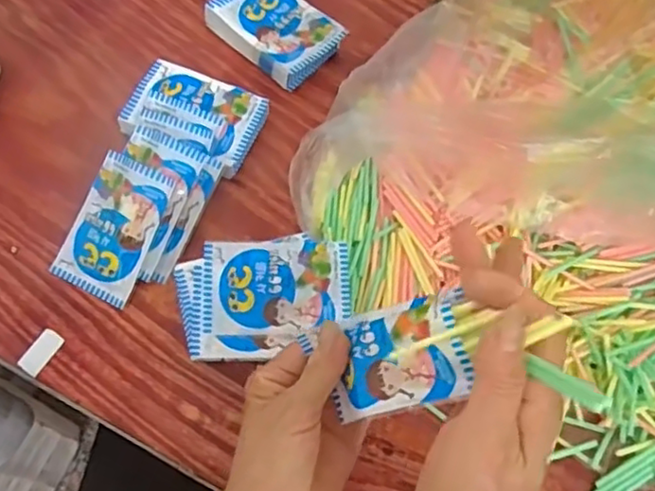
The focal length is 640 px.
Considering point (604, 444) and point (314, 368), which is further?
point (604, 444)

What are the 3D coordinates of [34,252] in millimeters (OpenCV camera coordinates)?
(-225, 5, 483)

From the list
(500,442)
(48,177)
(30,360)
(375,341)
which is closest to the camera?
(500,442)

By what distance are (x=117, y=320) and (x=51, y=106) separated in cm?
20.0

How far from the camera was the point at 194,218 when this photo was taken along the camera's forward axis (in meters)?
0.487

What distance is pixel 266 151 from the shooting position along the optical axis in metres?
0.540

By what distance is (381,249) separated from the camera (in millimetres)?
490

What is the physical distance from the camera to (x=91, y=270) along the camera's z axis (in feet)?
1.537

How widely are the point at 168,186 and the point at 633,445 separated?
1.230 feet

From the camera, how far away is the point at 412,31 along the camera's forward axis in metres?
0.469

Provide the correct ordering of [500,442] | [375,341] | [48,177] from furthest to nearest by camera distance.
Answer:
[48,177] > [375,341] > [500,442]

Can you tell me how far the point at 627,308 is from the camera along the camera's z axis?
473mm

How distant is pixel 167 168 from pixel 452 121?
217 millimetres

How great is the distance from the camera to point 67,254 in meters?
0.478

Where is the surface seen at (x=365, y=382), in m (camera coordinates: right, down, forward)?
(0.020, 0.073, 0.342)

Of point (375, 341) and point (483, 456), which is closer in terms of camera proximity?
point (483, 456)

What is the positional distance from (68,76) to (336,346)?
0.363m

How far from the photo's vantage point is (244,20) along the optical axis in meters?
0.561

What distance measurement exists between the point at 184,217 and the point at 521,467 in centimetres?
30.6

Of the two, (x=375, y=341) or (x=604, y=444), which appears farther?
(x=604, y=444)

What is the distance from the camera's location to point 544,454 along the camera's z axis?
28.0cm

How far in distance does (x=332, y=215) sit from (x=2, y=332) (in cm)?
25.8

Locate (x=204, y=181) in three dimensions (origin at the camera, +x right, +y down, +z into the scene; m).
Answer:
(-0.094, -0.049, 0.483)
